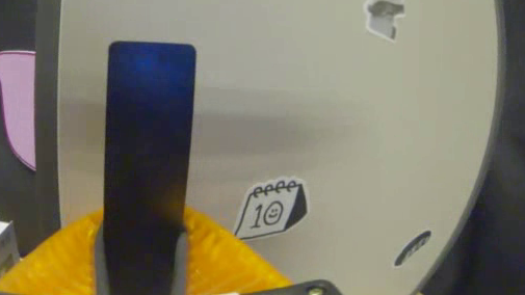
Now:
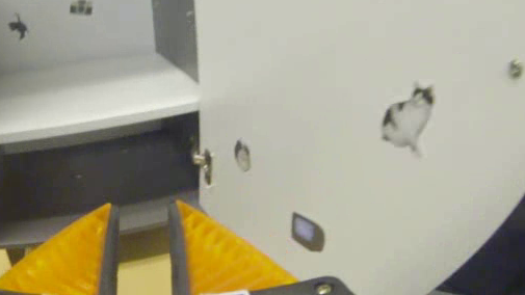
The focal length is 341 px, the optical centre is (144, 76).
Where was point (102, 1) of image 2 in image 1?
hidden
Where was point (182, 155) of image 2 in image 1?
out of view
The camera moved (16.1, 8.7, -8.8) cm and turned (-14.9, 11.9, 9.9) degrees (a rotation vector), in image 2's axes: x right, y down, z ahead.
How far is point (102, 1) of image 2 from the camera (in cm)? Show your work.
Match in image 1: hidden, so can't triangulate
Estimated depth ~ 63.5 cm
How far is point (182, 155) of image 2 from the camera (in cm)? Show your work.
Match in image 1: out of view, so can't triangulate
Estimated depth ~ 62.4 cm
